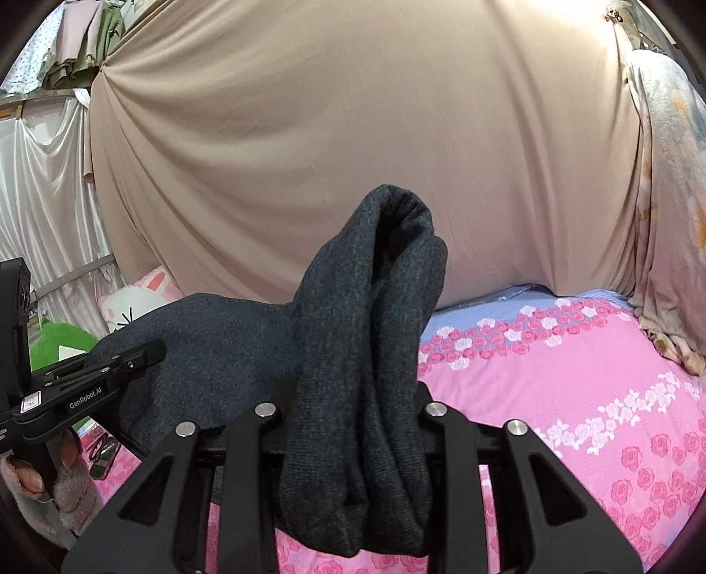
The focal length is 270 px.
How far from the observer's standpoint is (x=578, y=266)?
1.373ft

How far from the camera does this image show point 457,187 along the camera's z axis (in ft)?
1.394

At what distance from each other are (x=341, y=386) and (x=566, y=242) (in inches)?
21.83

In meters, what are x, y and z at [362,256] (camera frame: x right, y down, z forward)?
(0.004, -0.011, 0.097)

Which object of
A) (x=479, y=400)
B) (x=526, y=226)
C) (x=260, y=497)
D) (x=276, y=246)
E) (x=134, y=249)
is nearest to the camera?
(x=260, y=497)

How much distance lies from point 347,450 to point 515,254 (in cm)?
54.6

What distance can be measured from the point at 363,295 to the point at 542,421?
0.355 meters

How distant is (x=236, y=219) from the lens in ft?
1.763

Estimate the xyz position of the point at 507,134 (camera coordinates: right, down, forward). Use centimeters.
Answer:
(26.9, -26.3, 35.6)

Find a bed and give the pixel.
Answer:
[574, 398]

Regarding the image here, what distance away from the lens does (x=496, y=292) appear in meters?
0.575

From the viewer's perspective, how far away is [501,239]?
46.7 cm

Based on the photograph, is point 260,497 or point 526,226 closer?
point 260,497

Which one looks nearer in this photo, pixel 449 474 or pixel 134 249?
pixel 449 474

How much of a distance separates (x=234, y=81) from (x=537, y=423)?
2.485 ft

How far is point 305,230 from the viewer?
512mm

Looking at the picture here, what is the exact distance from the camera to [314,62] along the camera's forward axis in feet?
1.130

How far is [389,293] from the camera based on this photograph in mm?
100
